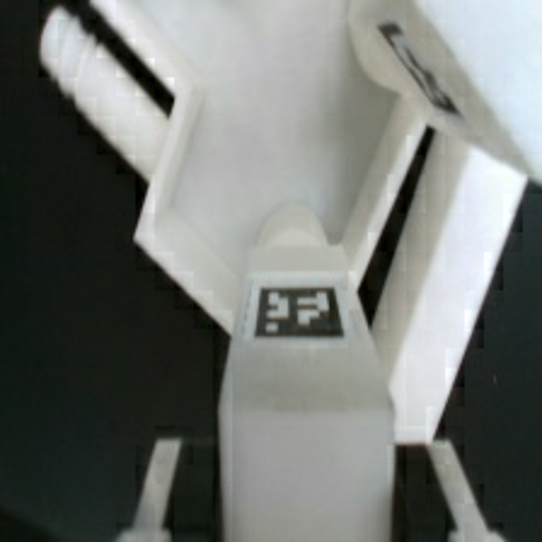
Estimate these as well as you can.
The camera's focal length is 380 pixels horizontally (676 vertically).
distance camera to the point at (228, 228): 15 cm
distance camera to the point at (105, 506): 18 cm
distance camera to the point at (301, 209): 15 cm
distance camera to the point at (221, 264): 15 cm
